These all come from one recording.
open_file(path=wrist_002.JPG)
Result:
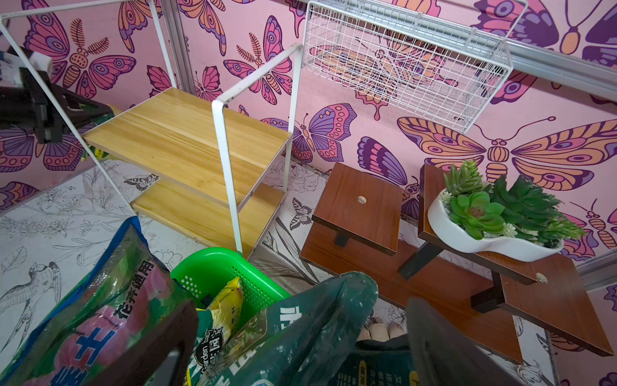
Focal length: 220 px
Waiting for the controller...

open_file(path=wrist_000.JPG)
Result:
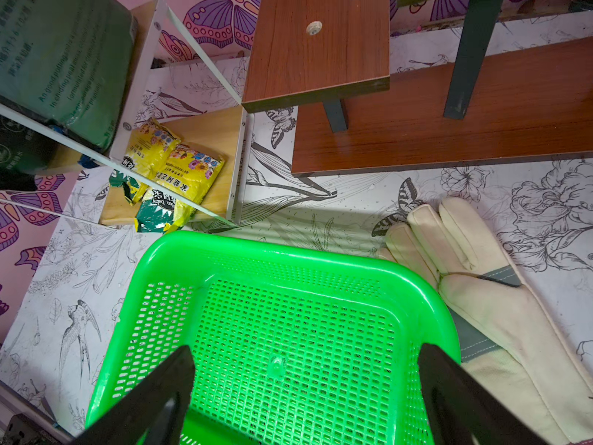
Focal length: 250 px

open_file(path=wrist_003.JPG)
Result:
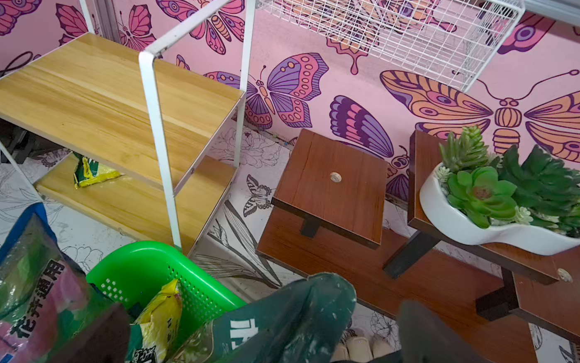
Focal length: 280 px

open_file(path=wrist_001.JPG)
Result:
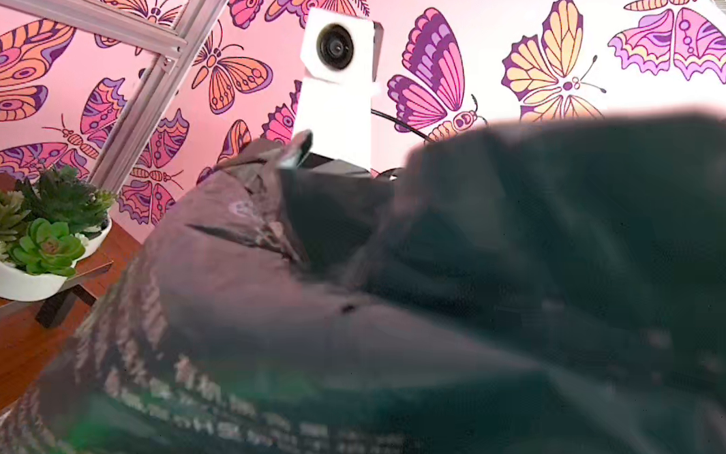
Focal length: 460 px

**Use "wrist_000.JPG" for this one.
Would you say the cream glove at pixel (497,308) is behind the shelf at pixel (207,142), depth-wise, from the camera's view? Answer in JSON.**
{"estimate": false}

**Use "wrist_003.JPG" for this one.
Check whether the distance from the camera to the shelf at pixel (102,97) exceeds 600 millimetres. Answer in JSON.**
{"estimate": false}

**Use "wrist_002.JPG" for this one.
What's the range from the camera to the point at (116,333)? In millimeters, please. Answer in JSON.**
{"estimate_mm": 216}

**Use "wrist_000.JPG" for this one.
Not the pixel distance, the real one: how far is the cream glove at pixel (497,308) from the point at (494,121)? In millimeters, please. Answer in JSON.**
{"estimate_mm": 218}

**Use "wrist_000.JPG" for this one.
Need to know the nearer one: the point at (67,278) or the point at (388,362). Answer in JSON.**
{"estimate": "point at (388,362)"}

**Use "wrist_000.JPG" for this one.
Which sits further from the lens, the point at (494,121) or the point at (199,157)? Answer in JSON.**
{"estimate": "point at (199,157)"}

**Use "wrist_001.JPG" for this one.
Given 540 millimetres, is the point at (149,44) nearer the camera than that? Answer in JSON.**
{"estimate": false}

